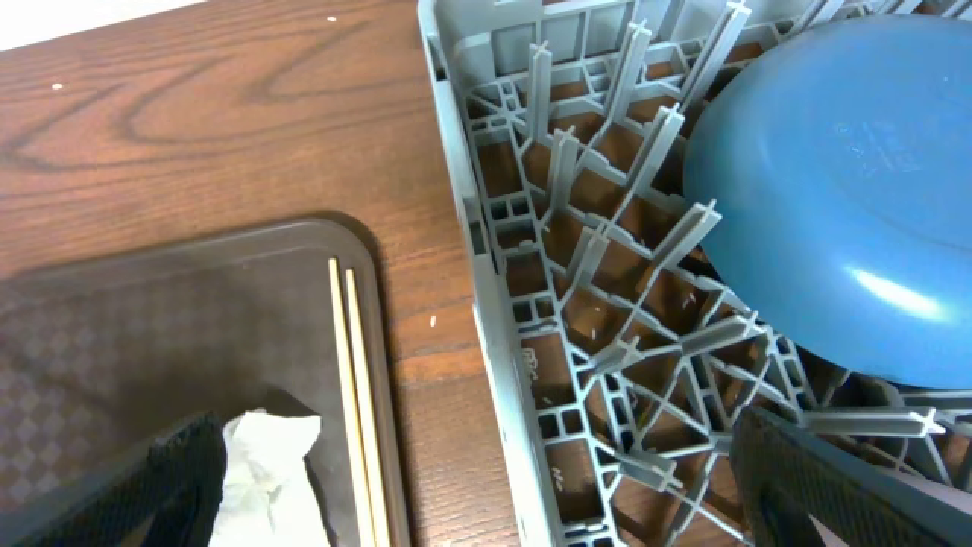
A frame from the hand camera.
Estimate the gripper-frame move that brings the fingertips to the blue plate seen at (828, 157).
right by 154 millimeters, up by 27 millimeters and forward by 150 millimeters
